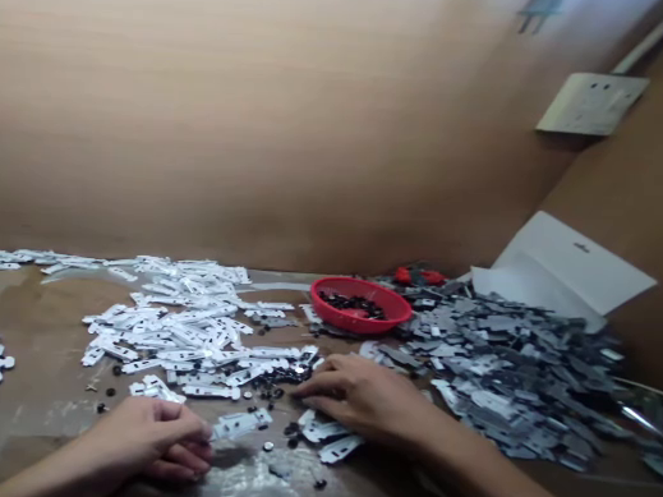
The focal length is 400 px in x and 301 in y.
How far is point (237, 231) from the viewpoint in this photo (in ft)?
2.193

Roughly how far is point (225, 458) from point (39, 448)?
164 millimetres

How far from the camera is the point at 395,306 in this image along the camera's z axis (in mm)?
639

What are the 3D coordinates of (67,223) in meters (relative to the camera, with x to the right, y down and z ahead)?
(-0.426, -0.060, 0.575)

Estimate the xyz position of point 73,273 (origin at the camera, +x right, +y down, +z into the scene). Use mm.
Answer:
(-404, 49, 554)

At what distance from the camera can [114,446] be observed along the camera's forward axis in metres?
0.225

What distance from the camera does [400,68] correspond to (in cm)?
60.0

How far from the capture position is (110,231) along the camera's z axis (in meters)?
0.601

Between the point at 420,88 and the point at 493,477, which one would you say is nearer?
the point at 493,477

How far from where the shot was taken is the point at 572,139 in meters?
0.734

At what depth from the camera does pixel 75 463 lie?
20.4 cm

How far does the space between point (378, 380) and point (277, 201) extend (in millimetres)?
400

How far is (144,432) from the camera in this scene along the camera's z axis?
0.804 ft

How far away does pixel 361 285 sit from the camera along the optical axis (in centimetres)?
68.8

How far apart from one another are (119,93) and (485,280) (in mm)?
704

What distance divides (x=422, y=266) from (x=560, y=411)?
0.347m

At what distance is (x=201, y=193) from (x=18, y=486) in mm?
530

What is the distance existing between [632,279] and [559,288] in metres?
0.089

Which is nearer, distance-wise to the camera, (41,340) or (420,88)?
(41,340)

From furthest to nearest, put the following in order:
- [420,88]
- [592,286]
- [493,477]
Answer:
[592,286]
[420,88]
[493,477]

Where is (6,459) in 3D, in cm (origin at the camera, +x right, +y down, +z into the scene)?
(-25.7, 23.0, 24.9)

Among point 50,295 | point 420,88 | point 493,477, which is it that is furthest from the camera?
point 420,88

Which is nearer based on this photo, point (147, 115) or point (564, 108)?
point (147, 115)
